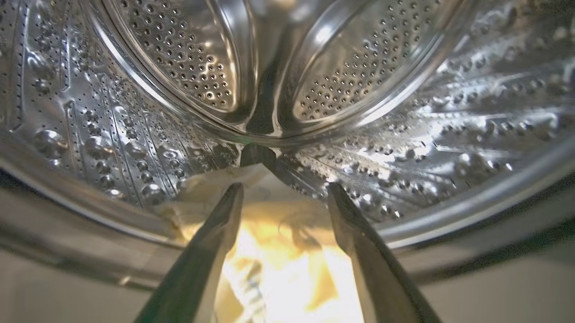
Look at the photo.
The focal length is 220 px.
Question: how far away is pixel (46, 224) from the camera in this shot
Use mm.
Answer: 112 millimeters.

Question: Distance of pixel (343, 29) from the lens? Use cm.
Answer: 32 centimeters.

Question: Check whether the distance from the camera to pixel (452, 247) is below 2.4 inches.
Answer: No.

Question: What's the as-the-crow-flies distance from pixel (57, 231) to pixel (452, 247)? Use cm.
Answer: 23 centimeters.

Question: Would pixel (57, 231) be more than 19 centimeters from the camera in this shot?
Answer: No.

